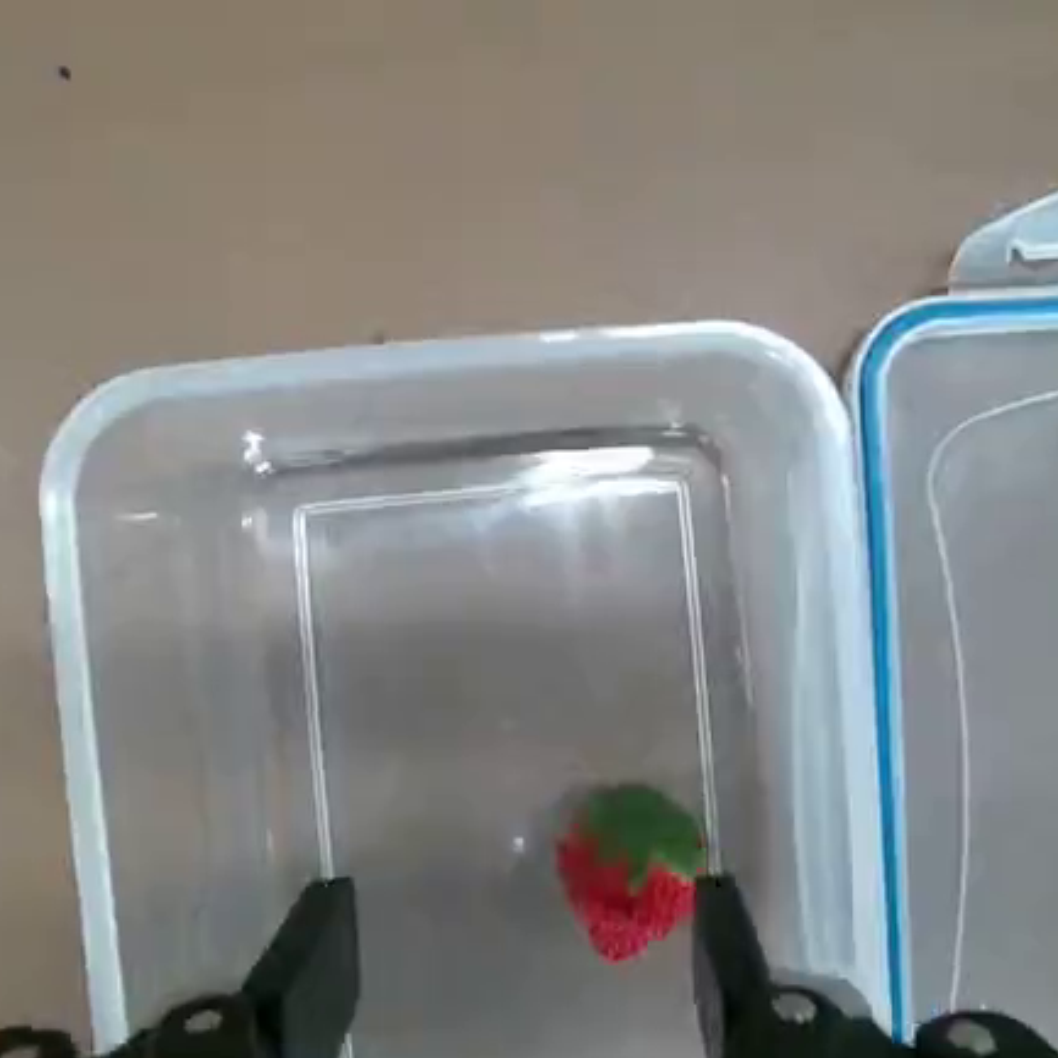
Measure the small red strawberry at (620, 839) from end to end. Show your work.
Physical size ~ 3.5 cm
Opposite edges: (593, 790), (671, 931)
Apparent size = sqrt((671 - 593)**2 + (931 - 790)**2) = 161 px
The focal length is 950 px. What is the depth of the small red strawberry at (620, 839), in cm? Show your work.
Depth = focal length * physical size / apparent size = 950 * 3.5 / 161 = 20.7 cm
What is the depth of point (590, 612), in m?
0.214
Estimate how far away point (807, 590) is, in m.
0.192
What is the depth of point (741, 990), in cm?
11.1
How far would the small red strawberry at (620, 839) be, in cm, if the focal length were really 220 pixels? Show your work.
Depth = focal length * physical size / apparent size = 220 * 3.5 / 161 = 4.8 cm
